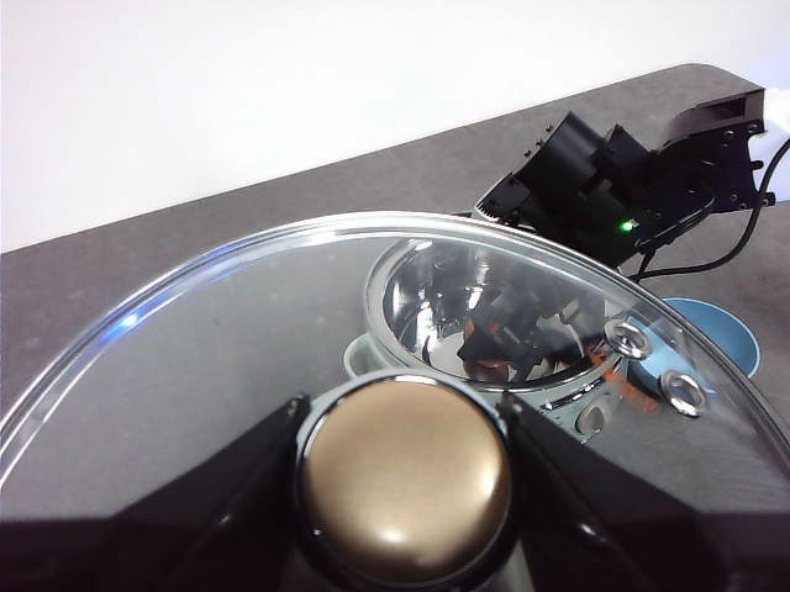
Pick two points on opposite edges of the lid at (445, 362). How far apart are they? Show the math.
True span ≈ 20.5 cm
Edges: (50, 367), (728, 360)
Span in pixels = √((728 - 50)² + (367 - 360)²) = 678 px
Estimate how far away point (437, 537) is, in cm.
9.6
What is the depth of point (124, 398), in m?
0.16
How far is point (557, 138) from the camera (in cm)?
36.9
